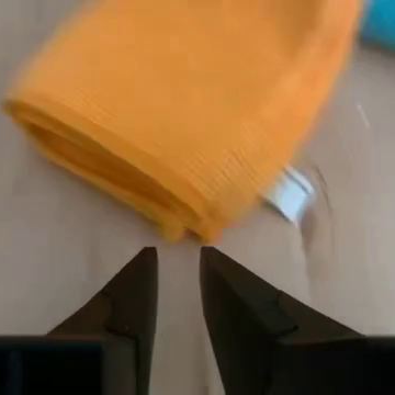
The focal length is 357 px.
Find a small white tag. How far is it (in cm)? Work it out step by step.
Pixel: (288, 196)
Opposite edges: (277, 183), (305, 205)
Span in pixels = √((305 − 277)² + (205 − 183)²) = 36 px
Real span ≈ 1.6 cm
Depth = focal length × real span / span in pixels = 357 × 1.6 / 36 = 15.9 cm
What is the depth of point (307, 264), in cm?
14.6
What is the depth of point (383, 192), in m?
0.16
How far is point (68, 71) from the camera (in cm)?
14.2
